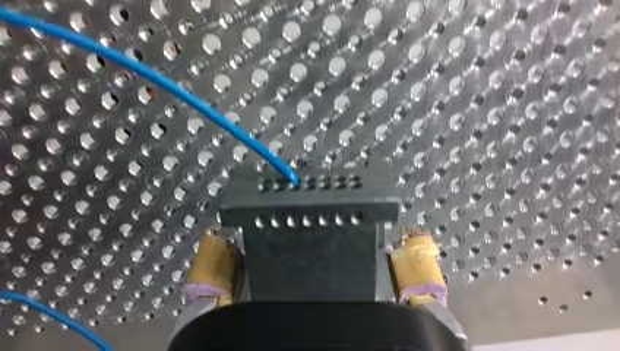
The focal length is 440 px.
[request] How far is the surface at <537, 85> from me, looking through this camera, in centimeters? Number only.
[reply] 23.1
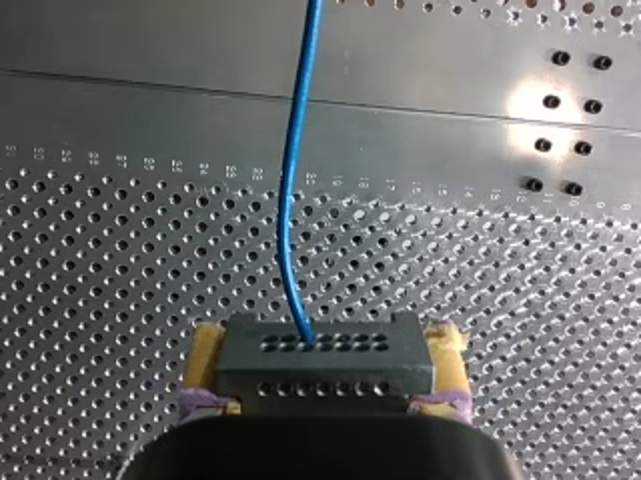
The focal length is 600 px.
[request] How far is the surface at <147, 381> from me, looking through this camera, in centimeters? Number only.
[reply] 49.6
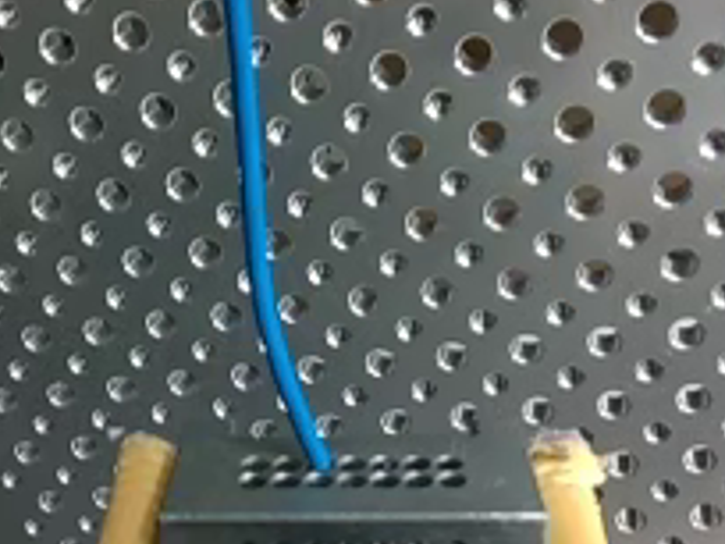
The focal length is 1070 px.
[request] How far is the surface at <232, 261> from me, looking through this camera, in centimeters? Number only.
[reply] 28.5
